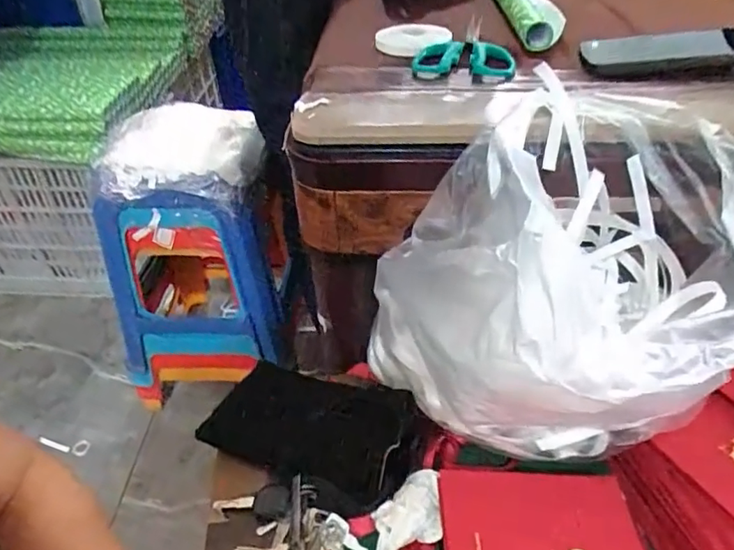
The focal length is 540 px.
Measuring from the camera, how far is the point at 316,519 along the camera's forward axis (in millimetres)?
445

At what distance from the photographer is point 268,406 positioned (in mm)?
509

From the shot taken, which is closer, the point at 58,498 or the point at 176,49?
the point at 58,498

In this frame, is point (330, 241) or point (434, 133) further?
point (330, 241)

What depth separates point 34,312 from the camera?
1.496 meters

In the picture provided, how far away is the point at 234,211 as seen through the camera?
0.902 metres

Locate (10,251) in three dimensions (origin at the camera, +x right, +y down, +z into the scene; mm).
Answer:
(-923, -60, 1402)

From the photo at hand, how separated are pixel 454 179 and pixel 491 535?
0.860 feet

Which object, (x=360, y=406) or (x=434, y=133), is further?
(x=360, y=406)

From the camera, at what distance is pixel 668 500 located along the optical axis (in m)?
0.404

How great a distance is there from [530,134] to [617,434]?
246 mm

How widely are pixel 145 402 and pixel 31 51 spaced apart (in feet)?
4.090

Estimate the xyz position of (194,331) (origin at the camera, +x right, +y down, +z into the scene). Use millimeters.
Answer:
(-329, 109, 1037)

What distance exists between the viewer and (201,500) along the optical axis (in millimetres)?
979

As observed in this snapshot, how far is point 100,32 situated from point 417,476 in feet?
5.880

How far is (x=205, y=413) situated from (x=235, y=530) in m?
0.706

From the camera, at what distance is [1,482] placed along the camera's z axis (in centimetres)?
34.5

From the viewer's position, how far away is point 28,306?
1.491 m

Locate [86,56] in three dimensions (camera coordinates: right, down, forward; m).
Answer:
(-0.841, -0.657, 1.624)

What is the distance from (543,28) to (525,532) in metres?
0.471

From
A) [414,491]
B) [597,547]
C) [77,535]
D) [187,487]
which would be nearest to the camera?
[77,535]

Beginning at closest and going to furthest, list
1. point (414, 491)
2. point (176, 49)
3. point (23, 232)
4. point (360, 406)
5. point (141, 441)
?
point (414, 491)
point (360, 406)
point (141, 441)
point (23, 232)
point (176, 49)

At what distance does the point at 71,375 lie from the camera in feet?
4.138
